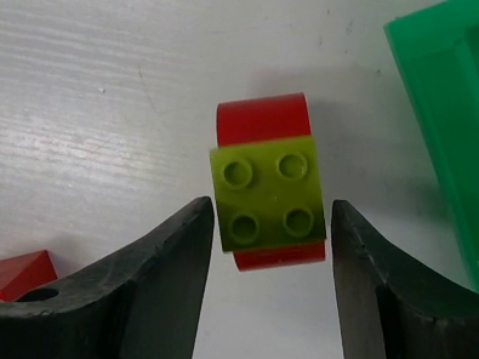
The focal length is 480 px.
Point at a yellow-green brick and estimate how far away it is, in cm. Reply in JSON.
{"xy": [266, 182], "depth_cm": 14.3}
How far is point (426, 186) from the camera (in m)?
0.217
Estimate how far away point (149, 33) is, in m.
0.199
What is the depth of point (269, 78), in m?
0.205
